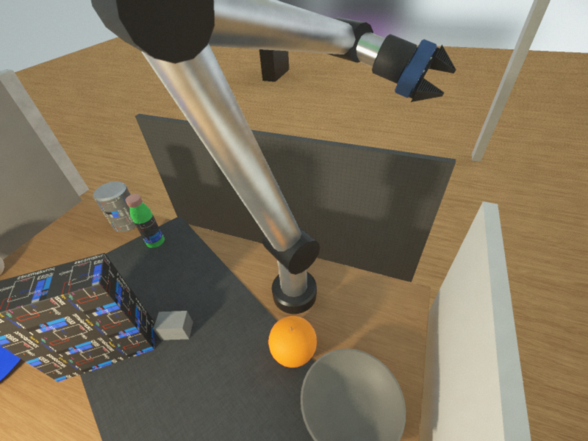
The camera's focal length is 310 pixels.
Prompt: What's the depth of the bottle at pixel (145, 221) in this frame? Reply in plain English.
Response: From where the picture was taken, the bottle at pixel (145, 221) is about 67.7cm away.

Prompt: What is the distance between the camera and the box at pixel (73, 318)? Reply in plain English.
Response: Along the camera's viewing axis, the box at pixel (73, 318) is 43.4cm out.

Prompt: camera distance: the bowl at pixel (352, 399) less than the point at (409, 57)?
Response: yes

